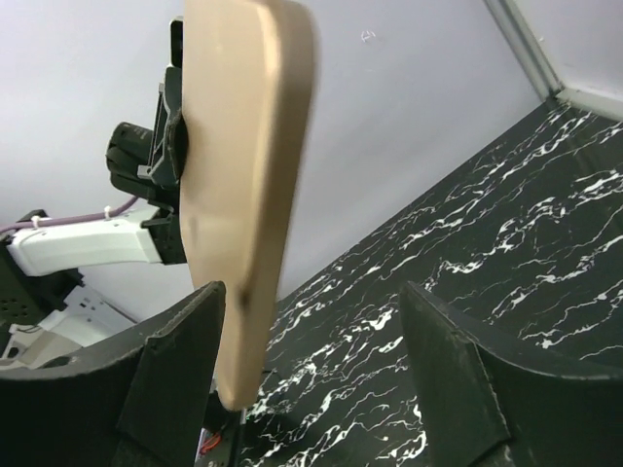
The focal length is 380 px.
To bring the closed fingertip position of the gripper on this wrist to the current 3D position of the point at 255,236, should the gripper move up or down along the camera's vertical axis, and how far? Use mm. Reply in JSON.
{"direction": "up", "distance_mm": 20}

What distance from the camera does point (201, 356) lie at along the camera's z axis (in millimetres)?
114

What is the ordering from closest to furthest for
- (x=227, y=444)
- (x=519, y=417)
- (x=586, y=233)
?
(x=519, y=417)
(x=586, y=233)
(x=227, y=444)

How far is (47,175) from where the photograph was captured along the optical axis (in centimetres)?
74.2

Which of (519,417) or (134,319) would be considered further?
(134,319)

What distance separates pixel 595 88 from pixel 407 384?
524mm

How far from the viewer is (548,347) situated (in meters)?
0.369

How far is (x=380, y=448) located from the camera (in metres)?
0.424

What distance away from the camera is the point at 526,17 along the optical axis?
23.75 inches

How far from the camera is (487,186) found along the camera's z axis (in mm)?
604

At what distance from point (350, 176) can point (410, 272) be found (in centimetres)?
26.4

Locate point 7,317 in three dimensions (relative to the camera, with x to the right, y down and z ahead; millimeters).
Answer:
(-390, 101, 477)

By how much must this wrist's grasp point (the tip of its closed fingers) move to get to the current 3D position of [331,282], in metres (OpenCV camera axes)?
(0.033, 0.068, 0.592)

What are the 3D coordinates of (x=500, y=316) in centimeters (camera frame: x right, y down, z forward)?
(21.1, 9.0, 43.0)

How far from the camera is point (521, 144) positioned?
613 millimetres

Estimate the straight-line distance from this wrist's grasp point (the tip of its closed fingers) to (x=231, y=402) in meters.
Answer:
0.078

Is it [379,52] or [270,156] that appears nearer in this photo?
[270,156]

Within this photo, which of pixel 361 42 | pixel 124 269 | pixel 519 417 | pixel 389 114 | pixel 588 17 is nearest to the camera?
pixel 519 417

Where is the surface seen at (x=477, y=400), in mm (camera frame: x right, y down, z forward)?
(33, 33, 76)

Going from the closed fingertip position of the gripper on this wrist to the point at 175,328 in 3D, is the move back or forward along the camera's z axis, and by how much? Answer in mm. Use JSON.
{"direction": "back", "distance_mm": 54}

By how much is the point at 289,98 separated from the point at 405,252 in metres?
0.553

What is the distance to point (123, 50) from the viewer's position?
0.633 m

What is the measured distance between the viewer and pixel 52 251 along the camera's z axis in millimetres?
443

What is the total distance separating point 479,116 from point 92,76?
2.291 feet

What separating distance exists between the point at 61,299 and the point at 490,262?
56.0cm

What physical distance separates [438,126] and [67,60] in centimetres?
66.7

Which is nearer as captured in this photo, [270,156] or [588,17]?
[270,156]
